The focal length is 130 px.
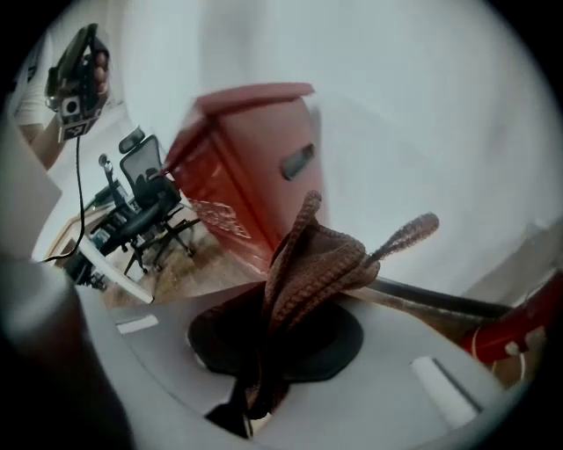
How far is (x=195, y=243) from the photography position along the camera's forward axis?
3.071 ft

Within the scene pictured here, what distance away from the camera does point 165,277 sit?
2.359ft

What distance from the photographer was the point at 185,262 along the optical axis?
31.17 inches

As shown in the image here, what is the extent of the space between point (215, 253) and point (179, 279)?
301mm

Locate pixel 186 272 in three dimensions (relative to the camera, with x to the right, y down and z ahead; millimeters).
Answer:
(-609, 317, 718)

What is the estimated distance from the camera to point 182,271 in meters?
0.730

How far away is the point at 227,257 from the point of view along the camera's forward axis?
732mm

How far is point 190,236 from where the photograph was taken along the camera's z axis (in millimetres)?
1034

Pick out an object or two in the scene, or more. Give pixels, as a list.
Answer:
- cloth (310, 264)

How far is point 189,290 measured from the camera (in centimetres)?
60.5

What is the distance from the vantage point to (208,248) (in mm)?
848

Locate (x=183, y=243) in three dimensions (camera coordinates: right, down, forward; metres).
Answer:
(-0.724, 0.157, 0.841)
